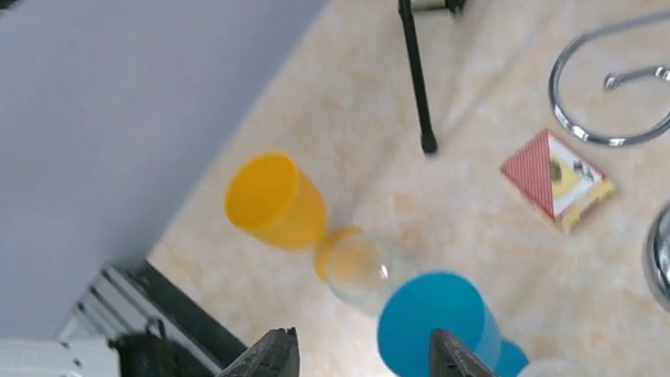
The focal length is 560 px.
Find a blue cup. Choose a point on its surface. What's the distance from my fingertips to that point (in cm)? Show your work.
Where the fingertips would meet: at (359, 340), depth ~ 14.9 cm
Blue cup: at (436, 301), depth ~ 40.6 cm
Ahead = object depth - fingertip depth = 40.6 - 14.9 = 25.7 cm
Right of the fingertips ~ 4.9 cm
Down from the fingertips ~ 0.7 cm
Distance = sqrt(ahead**2 + right**2 + down**2) = sqrt(25.7**2 + 4.9**2 + 0.7**2) = 26.2 cm
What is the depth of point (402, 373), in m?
0.391
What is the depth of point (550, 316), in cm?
52.6
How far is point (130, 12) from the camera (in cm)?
70.3
